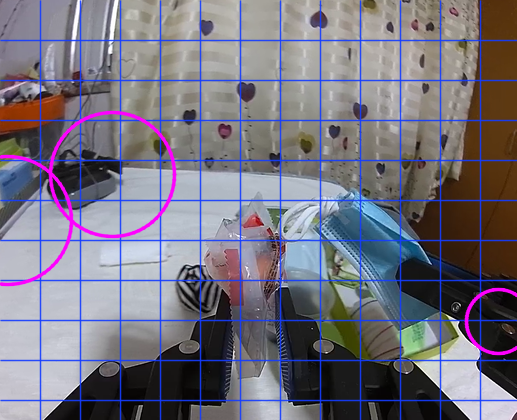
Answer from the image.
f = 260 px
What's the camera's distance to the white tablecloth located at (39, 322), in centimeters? 20.1 centimetres.
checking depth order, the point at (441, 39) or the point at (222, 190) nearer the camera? The point at (222, 190).
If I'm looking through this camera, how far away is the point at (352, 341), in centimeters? 23.7 centimetres.
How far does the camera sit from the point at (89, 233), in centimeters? 36.1 centimetres.
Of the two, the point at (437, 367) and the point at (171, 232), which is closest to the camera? The point at (437, 367).
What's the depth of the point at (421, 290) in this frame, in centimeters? 10.6 centimetres.
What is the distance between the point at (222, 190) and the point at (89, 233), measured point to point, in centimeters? 28.4 centimetres.
